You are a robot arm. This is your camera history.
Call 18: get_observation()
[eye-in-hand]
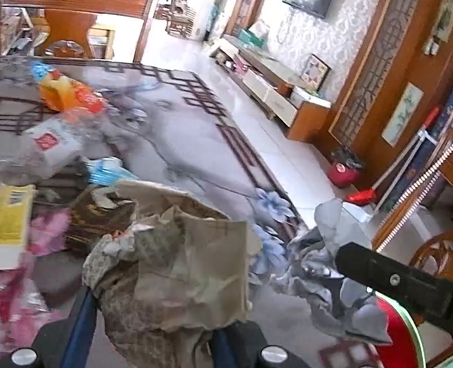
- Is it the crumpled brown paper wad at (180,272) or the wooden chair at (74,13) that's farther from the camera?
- The wooden chair
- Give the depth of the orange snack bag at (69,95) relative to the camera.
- 42.7 centimetres
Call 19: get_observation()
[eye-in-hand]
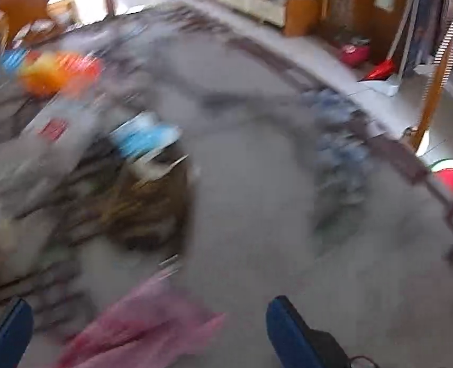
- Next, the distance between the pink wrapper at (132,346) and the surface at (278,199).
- 16.4 centimetres
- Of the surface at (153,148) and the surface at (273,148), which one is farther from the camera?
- The surface at (273,148)
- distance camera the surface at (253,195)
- 27.0 centimetres
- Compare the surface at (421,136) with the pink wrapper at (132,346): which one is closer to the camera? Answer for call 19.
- The pink wrapper at (132,346)
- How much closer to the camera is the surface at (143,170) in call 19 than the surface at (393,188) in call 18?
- 192.5 centimetres
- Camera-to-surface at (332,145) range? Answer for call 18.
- 271.8 centimetres
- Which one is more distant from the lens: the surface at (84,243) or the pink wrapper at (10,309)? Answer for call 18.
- The surface at (84,243)
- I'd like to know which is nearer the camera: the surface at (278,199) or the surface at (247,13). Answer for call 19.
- The surface at (278,199)
